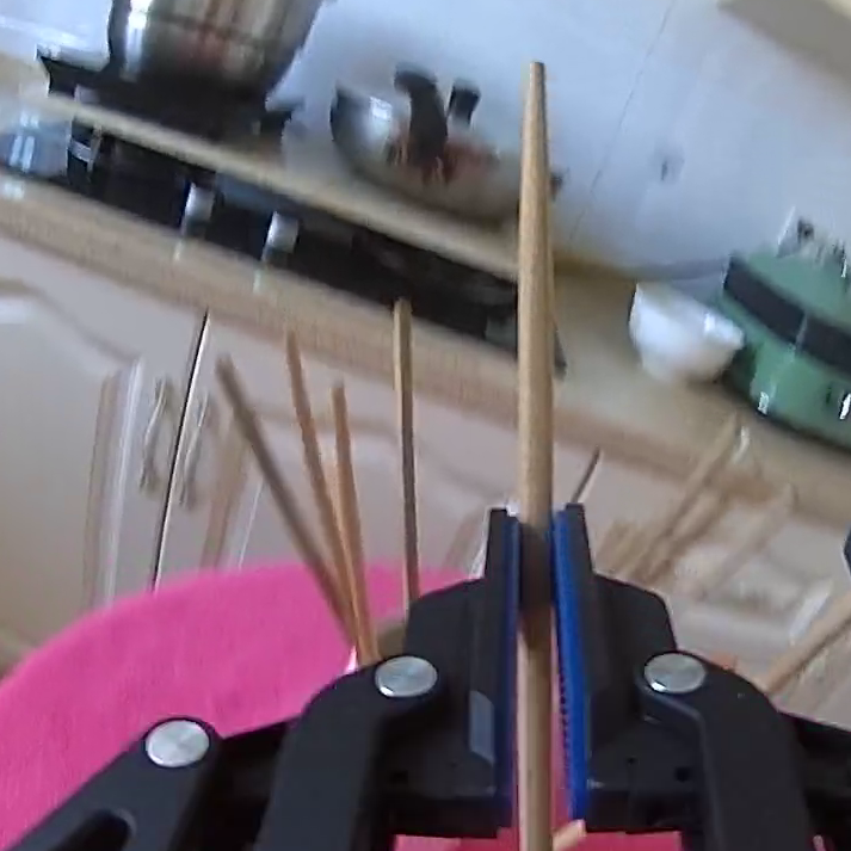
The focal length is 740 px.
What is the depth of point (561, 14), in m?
1.099
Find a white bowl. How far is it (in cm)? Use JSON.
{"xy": [683, 341], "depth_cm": 86.8}
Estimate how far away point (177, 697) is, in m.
0.317
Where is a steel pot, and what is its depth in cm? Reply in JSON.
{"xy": [198, 7], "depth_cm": 71.7}
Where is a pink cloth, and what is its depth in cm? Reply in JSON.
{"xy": [232, 649], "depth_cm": 36.7}
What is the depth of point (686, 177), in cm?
119.7
